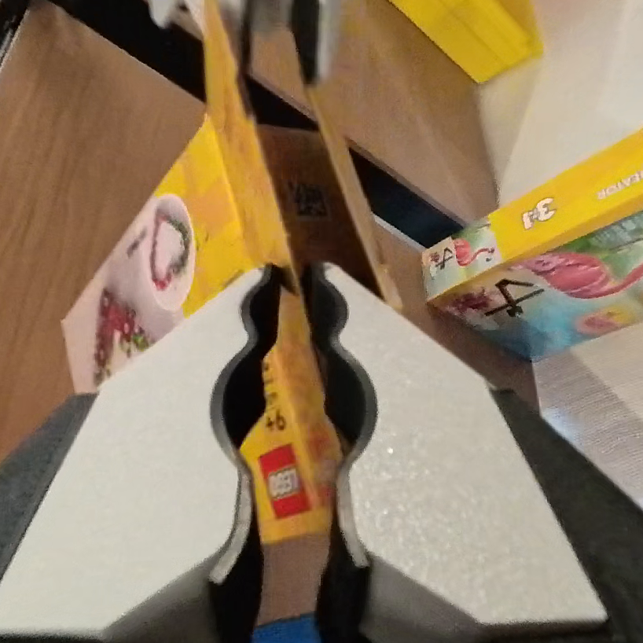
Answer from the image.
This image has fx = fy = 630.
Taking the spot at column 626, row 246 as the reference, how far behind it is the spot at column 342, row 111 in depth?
Around 4.8 inches, I think.
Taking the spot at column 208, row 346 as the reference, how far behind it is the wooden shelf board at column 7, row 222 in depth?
Around 9.7 inches, I think.
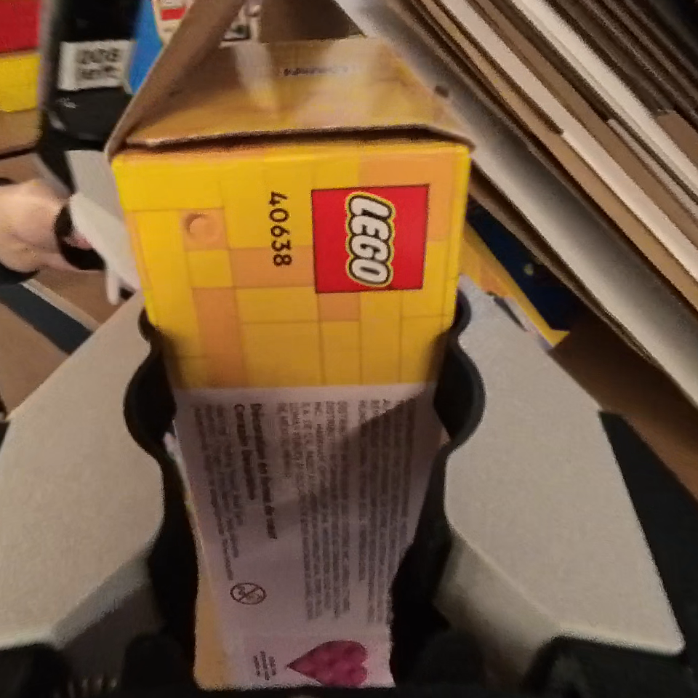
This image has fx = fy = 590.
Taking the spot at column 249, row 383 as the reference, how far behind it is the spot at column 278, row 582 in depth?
Around 1.2 inches, I think.
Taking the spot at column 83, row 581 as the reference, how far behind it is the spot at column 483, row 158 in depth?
Around 7.5 inches, I think.
